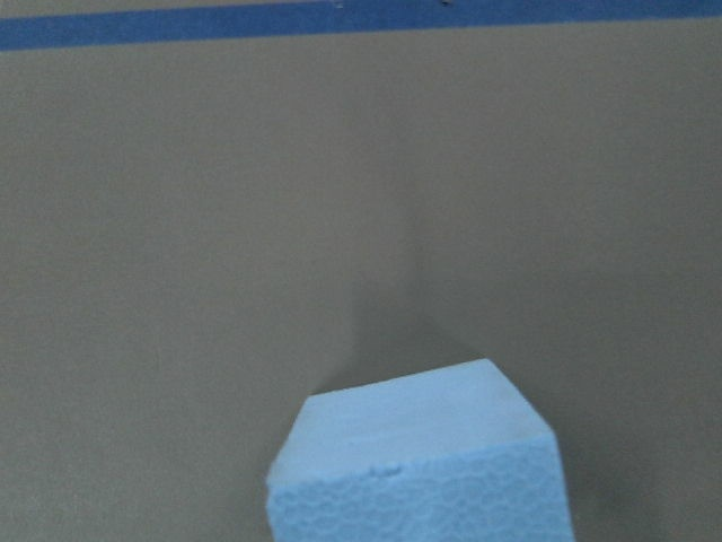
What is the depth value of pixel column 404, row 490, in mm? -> 103mm
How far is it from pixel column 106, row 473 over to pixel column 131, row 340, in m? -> 0.05m
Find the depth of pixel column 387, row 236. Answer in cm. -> 16cm
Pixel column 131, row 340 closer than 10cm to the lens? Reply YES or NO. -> NO
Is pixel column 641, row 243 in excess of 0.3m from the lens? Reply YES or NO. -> NO
